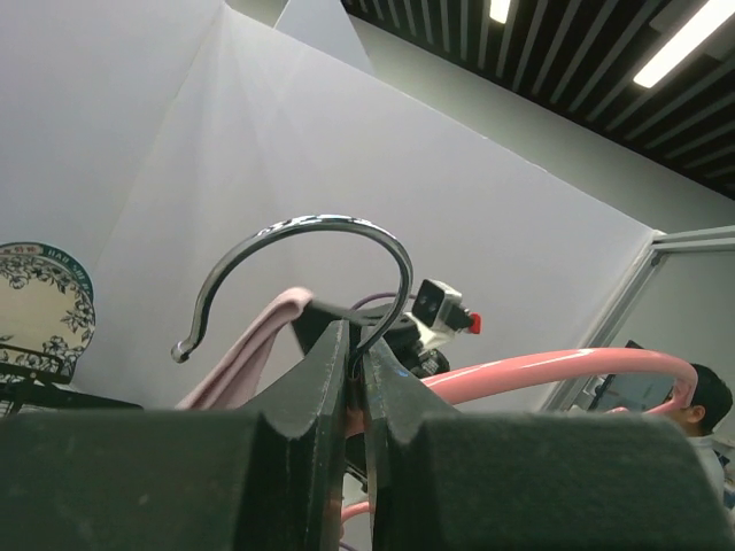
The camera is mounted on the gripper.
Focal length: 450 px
**Question:** If you measured straight from point (137,238) to point (300,207) with a ruler, what would you get?
**Answer:** 420 mm

**Question:** Find the depth of point (137,238).
**Answer:** 1062 mm

**Question:** What's the distance from my viewpoint to point (137,224)?
**Answer:** 1060 mm

**Question:** How distant is point (628,133) from point (137,224)?
**Answer:** 3451 mm

**Question:** Say the depth of point (300,207).
**Answer:** 953 mm

**Question:** Quick one: depth of point (414,198)?
**Answer:** 897 mm

**Question:** Range to point (386,86)?
**Answer:** 900 mm

